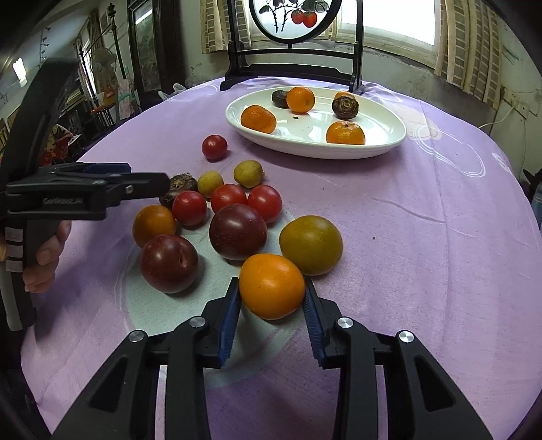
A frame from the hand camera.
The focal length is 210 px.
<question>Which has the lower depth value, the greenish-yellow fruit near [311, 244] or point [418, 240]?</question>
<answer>greenish-yellow fruit near [311, 244]</answer>
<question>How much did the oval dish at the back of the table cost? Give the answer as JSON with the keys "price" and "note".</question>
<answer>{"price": null, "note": "The photo doesn't show what the dish cost, so I can't tell."}</answer>
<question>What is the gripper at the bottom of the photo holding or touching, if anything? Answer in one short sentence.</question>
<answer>Its black jaws appear to be closed on a round orange fruit.</answer>
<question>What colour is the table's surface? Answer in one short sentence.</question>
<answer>The table's surface is light purple.</answer>
